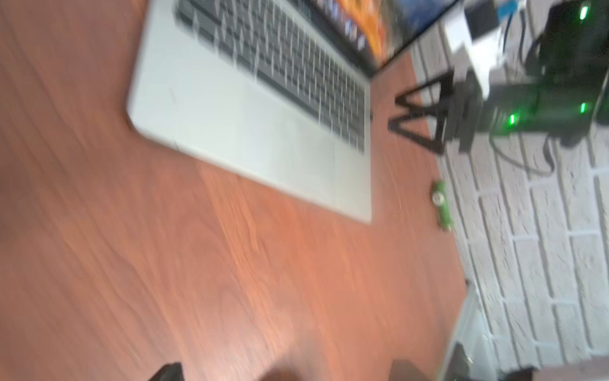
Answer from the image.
Compute the norm of the vector from the spot at (184,120) to the spot at (340,126). I need it in metres. Leave out the unit.
0.211
Which is the far one, the spot at (340,126) or the spot at (200,40)?
spot at (340,126)
the depth at the spot at (546,168)? I need it in metres. Leave out the unit.
0.575
Distance from camera to the spot at (184,120): does it exceed 0.3 metres? Answer yes or no.
no
Does the spot at (105,286) sit beyond the 0.22 metres mark from the camera? Answer yes or no.
no
I want to know how far the spot at (23,207) is from the camera. I need it in metres. Leave out the unit.
0.137
Work out how far the spot at (121,236) is from the camera's viewpoint. I need it in metres. Leave out the unit.
0.166
